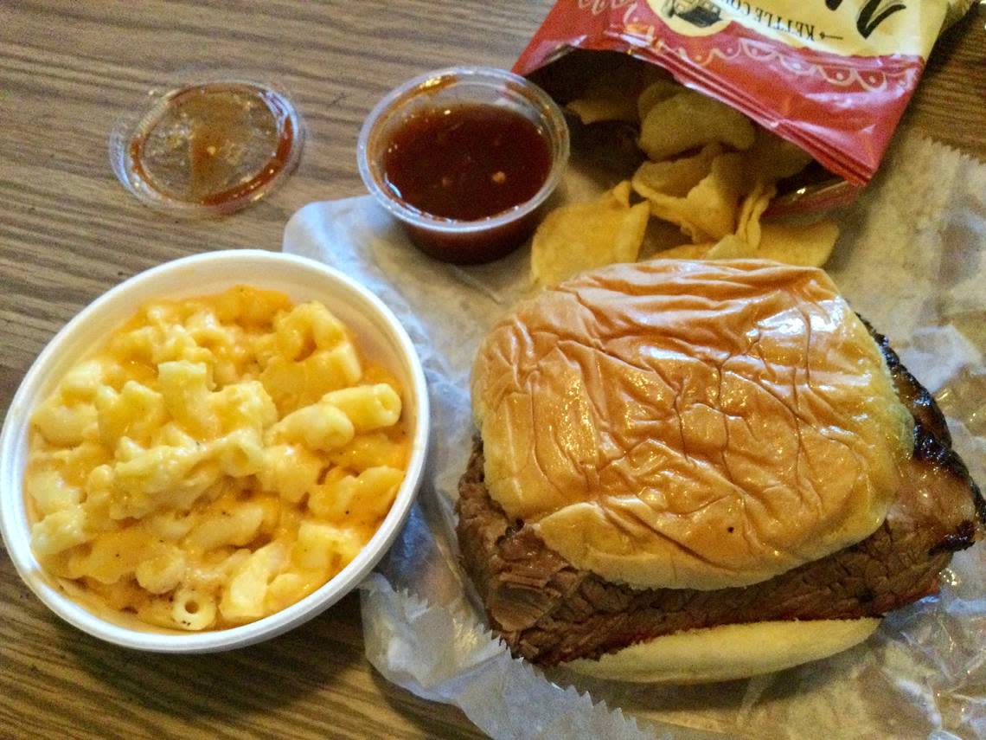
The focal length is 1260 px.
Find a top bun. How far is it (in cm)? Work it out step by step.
Location: (691, 422)
Edges: (476, 408), (910, 434)
Size in pixels = √((910 - 476)² + (434 - 408)²) = 435 px
Actual size ≈ 10.5 cm
Distance from the camera = focal length · actual size / size in pixels = 1260 · 10.5 / 435 = 30.4 cm
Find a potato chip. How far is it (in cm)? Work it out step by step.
Location: (588, 236)
Edges: (530, 265), (647, 206)
Size in pixels = √((647 - 530)² + (265 - 206)²) = 131 px
Actual size ≈ 4.0 cm
Distance from the camera = focal length · actual size / size in pixels = 1260 · 4.0 / 131 = 38.5 cm
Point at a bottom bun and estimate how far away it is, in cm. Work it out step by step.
Location: (727, 651)
Edges: (565, 666), (875, 627)
Size in pixels = √((875 - 565)² + (666 - 627)²) = 312 px
Actual size ≈ 7.7 cm
Distance from the camera = focal length · actual size / size in pixels = 1260 · 7.7 / 312 = 31.1 cm
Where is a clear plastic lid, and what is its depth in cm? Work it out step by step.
Location: (208, 146)
Edges: (113, 164), (303, 128)
Size in pixels = √((303 - 113)² + (164 - 128)²) = 193 px
Actual size ≈ 6.5 cm
Distance from the camera = focal length · actual size / size in pixels = 1260 · 6.5 / 193 = 42.4 cm
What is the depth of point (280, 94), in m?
0.439
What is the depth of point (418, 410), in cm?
33.8
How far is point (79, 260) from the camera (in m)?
0.406
